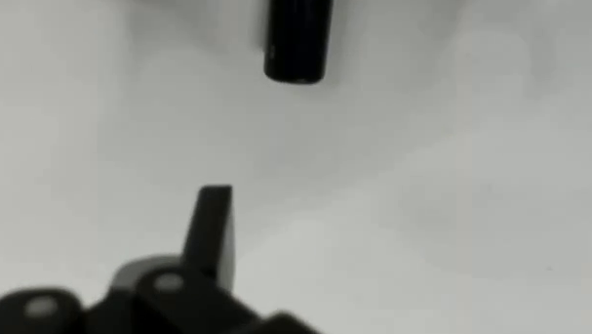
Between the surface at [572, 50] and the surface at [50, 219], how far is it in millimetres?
About 184 millimeters
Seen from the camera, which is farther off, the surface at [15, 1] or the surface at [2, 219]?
The surface at [2, 219]
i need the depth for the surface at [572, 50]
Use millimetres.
About 229 millimeters
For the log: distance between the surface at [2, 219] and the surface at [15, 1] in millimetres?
About 81 millimeters
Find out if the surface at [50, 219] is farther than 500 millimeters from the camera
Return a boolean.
False
